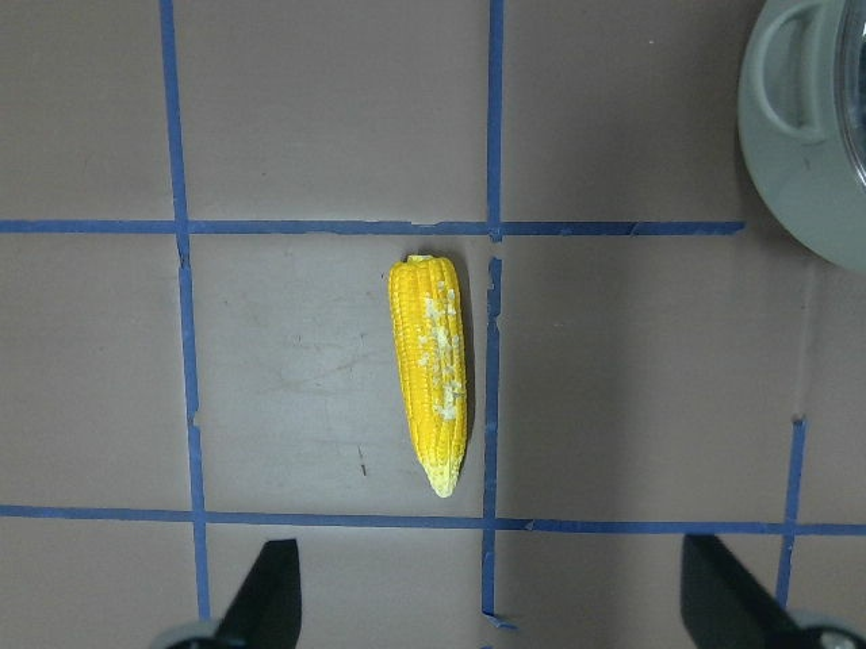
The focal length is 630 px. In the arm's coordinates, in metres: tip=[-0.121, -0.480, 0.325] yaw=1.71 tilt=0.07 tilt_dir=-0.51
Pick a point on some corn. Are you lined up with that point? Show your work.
Corn: at (422, 283)
Where the gripper would land: (471, 331)
Error right in the image ≈ -0.036 m
Error up in the image ≈ 0.040 m
Image right, in the arm's axes = (cos(yaw), sin(yaw)) = (cos(1.71), sin(1.71)) = (-0.139, 0.990)
Image up, in the arm's axes = (-sin(yaw), cos(yaw)) = (-0.990, -0.139)
Move = error right × image right + error up × image up = -0.036 × (-0.139, 0.990) + 0.040 × (-0.990, -0.139) = (-0.035, -0.041) m
Goal = tip + move = (-0.121, -0.480) + (-0.035, -0.041) = (-0.156, -0.521) m
Distance to move = √((-0.035)² + (-0.041)²) = 0.054 m
Lined up (within 0.02 m)? 0.054 ≥ 0.02, so no
